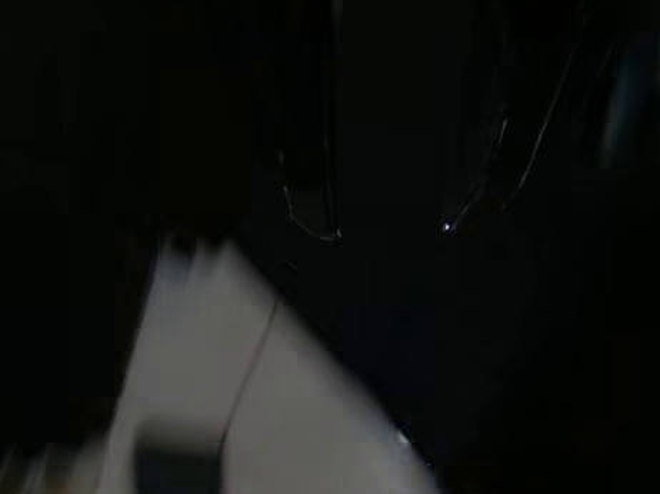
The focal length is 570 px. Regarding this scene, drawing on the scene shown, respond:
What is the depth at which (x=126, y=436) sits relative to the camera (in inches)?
31.61

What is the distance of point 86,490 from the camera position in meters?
0.802

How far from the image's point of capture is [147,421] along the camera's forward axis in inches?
31.94

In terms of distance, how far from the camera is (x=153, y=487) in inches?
34.52

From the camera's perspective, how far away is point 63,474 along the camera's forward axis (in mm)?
790

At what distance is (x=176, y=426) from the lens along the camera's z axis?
853mm

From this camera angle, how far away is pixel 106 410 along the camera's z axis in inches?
30.84

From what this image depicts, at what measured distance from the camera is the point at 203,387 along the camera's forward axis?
82.9 cm

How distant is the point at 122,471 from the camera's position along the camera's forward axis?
2.672ft
